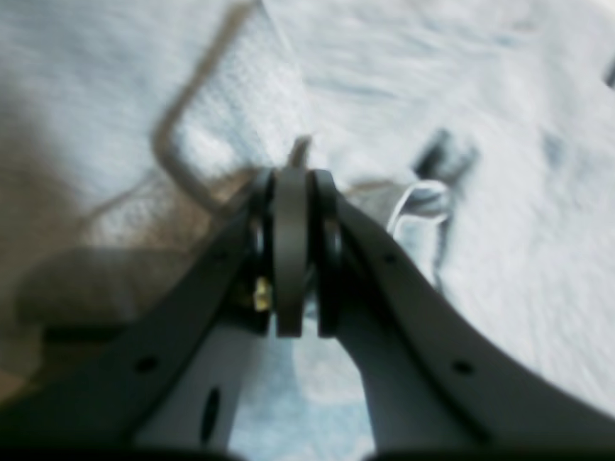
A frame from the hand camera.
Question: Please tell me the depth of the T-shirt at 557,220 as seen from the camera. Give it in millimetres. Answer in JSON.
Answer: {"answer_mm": 160}

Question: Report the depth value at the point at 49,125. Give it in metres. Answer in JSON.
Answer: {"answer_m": 0.129}

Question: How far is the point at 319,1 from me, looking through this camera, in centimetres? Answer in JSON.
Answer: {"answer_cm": 14.4}

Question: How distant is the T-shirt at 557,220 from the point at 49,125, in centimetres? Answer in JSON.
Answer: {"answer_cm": 19.4}

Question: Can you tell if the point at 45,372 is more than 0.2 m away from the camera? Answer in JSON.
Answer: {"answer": false}

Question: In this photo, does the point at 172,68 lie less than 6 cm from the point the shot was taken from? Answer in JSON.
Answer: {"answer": false}

